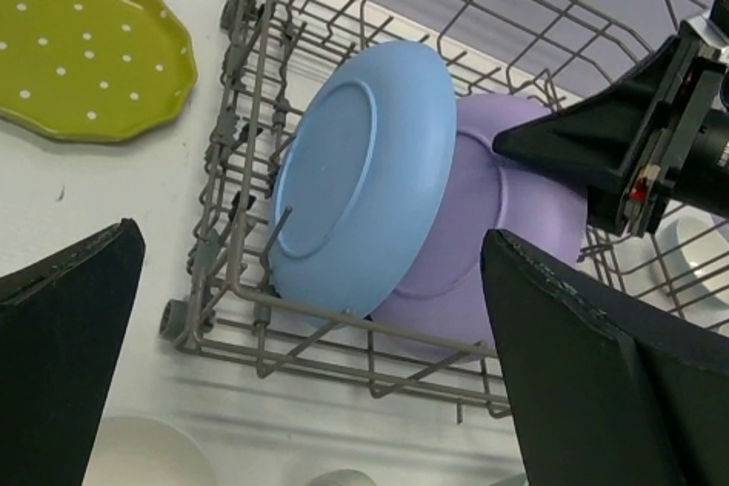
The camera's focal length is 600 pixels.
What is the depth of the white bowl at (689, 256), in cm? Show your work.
Actual span ≈ 11.6 cm
Edge pixels: (683, 217), (720, 305)
Span in the image = sqrt((720 - 683)^2 + (305 - 217)^2) = 95 px
Depth = focal length * actual span / span in the image = 600 * 11.6 / 95 = 73.3 cm
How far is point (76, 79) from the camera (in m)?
0.495
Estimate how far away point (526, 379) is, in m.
0.116
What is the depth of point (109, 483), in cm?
34.2
